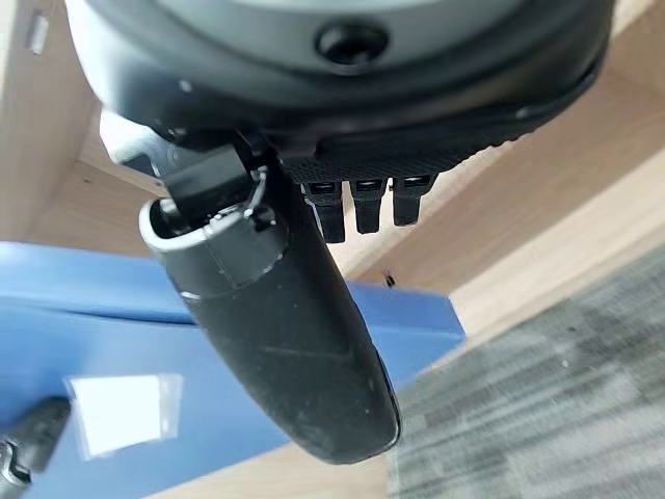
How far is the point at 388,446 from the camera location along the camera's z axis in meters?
0.12

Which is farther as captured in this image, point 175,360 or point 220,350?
point 175,360

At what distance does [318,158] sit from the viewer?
70mm

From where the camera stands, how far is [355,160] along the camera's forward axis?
71 millimetres

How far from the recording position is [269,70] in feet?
0.16

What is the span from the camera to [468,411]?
0.77 meters

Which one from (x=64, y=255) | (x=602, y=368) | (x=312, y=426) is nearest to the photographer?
(x=312, y=426)

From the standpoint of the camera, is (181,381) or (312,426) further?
(181,381)

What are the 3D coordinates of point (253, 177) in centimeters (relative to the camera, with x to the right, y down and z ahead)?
(-1.7, -1.8, 6.7)

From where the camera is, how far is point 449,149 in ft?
0.22

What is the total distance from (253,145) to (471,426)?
0.88 m

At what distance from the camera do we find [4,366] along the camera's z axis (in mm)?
178

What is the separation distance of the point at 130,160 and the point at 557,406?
0.81 meters

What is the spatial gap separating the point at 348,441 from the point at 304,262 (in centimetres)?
6.6

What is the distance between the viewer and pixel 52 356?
0.596 ft

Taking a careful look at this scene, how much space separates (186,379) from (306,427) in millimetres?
159

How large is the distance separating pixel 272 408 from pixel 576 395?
74.7cm

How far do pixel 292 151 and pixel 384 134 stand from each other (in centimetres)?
2.0

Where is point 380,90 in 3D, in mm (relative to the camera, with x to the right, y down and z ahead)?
(8, -28, 53)

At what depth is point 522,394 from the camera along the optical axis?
68.4cm

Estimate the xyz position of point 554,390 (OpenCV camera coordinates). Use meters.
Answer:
(0.454, 0.265, 0.640)

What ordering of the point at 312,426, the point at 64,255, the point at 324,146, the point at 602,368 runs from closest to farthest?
1. the point at 324,146
2. the point at 312,426
3. the point at 64,255
4. the point at 602,368

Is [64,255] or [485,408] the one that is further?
[485,408]
